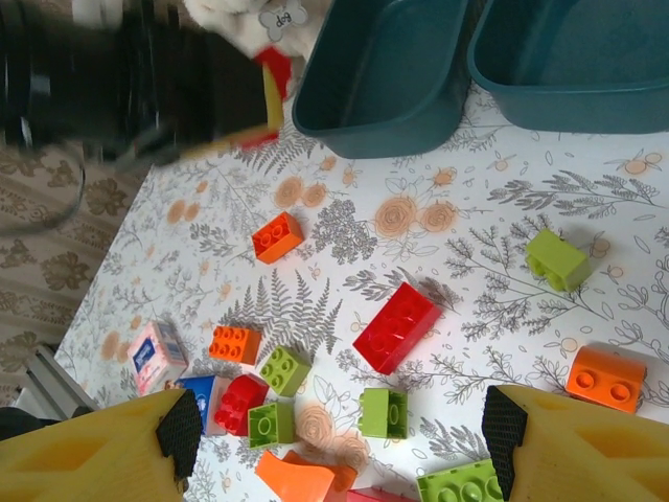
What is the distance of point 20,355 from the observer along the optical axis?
65.1cm

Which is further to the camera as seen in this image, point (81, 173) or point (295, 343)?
point (81, 173)

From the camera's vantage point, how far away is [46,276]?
0.66m

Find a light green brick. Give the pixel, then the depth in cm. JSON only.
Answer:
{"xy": [558, 257], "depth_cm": 24.8}

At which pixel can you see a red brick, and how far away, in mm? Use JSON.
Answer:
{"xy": [398, 326], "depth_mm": 301}

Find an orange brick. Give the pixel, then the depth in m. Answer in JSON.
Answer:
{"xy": [606, 377], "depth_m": 0.215}

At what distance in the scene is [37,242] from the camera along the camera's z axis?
643 millimetres

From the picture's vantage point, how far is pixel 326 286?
1.250 ft

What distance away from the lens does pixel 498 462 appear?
0.289 ft

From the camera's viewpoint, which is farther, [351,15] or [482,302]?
[351,15]

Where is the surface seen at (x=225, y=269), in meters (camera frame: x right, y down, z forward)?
(-0.130, 0.022, 0.474)

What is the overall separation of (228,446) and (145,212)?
0.41 metres

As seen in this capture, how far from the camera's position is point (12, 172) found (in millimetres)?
604

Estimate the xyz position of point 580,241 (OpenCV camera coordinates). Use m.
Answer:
(0.165, -0.007, 0.274)

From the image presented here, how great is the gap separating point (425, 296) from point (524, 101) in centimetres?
15.6

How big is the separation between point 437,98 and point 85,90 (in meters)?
0.23

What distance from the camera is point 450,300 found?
31.0 centimetres

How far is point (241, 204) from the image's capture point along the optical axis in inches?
19.84

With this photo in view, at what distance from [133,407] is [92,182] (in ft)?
2.40

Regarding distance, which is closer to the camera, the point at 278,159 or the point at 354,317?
the point at 354,317
